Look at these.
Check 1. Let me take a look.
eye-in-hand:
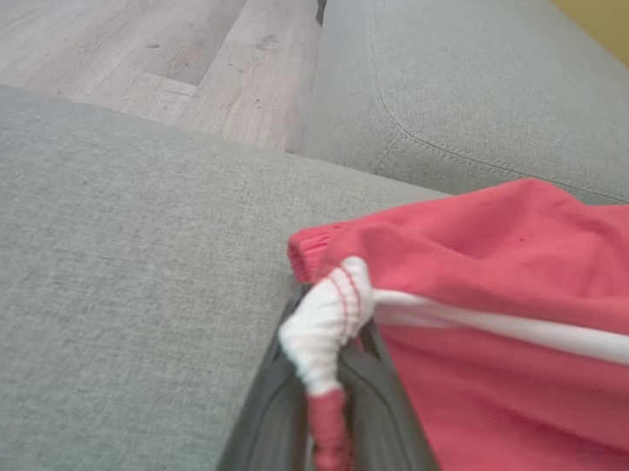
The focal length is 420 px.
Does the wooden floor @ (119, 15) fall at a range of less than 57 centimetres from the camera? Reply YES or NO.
NO
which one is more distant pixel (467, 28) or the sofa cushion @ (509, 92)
pixel (467, 28)
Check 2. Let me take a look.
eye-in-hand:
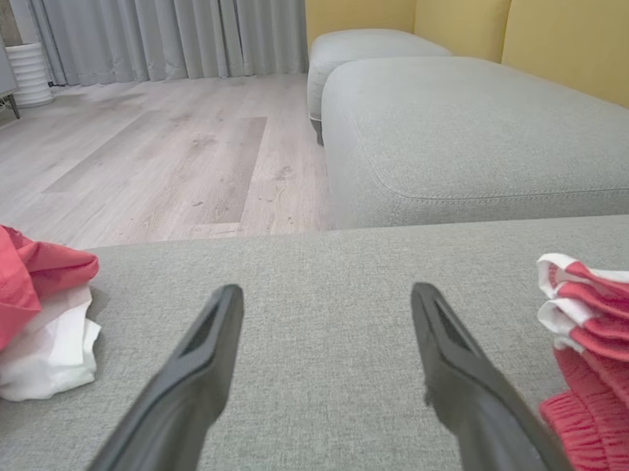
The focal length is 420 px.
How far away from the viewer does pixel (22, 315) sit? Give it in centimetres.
about 21.7 centimetres
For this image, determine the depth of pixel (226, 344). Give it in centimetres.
about 8.5 centimetres
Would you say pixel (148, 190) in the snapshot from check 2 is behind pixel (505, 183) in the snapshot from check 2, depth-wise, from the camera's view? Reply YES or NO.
YES
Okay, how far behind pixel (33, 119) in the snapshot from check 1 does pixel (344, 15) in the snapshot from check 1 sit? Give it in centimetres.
about 53.9 centimetres
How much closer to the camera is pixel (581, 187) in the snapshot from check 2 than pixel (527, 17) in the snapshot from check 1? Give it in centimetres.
24.3 centimetres
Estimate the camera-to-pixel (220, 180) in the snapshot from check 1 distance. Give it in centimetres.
about 22.1 centimetres
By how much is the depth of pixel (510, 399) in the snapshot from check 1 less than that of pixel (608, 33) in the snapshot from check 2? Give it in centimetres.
80.2 centimetres
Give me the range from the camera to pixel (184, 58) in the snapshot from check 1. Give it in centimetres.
about 110.6 centimetres
